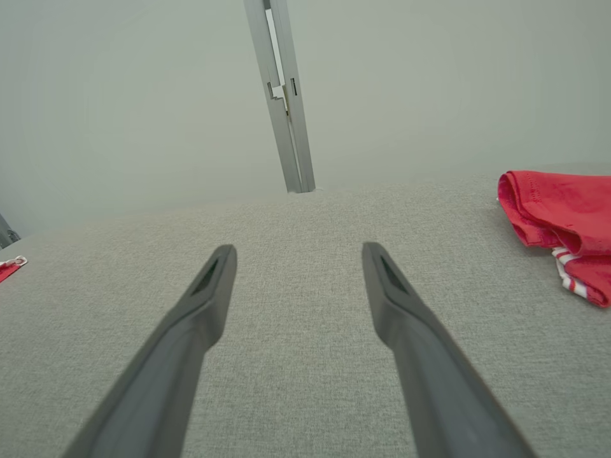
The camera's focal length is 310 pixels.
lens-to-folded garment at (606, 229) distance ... 9.8 in
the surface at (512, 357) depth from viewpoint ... 8.3 in
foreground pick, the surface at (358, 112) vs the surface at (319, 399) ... the surface at (319, 399)
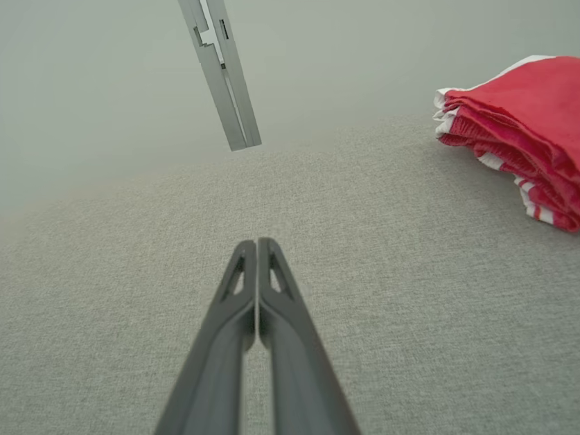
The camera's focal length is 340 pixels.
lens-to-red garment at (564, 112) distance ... 9.6 in
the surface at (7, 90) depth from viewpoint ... 27.0 in
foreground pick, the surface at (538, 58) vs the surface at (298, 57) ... the surface at (538, 58)
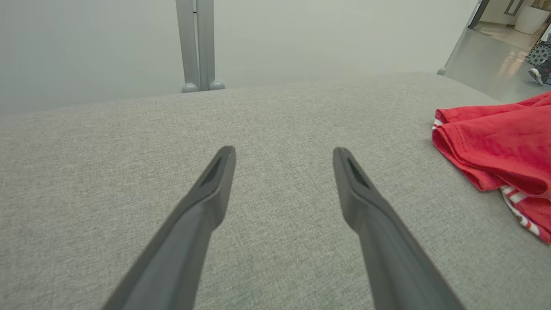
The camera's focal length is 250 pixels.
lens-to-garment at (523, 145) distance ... 9.2 in
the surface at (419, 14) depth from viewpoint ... 30.6 in
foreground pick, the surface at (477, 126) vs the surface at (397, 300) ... the surface at (397, 300)
